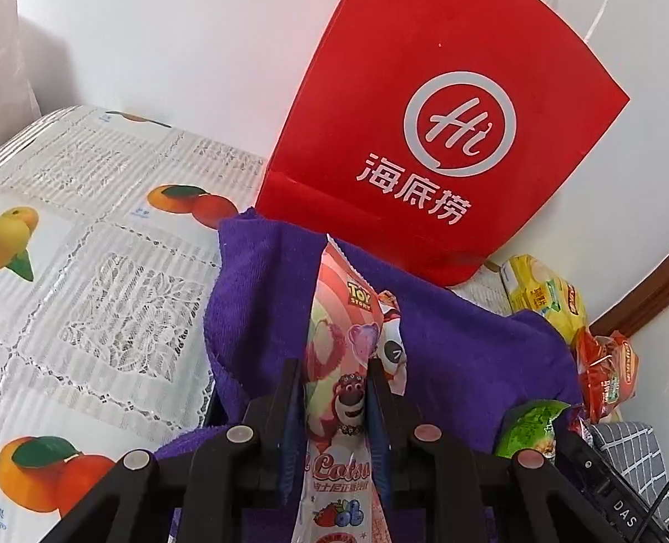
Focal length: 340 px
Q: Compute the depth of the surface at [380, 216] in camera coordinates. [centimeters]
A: around 27.8 cm
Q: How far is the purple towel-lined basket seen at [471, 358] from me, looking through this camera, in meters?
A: around 0.283 m
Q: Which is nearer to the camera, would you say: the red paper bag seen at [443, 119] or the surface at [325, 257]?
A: the surface at [325, 257]
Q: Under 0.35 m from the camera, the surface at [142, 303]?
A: yes
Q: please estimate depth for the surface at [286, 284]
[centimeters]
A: around 23.2 cm
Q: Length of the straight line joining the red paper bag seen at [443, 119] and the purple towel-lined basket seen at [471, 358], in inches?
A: around 8.0 in
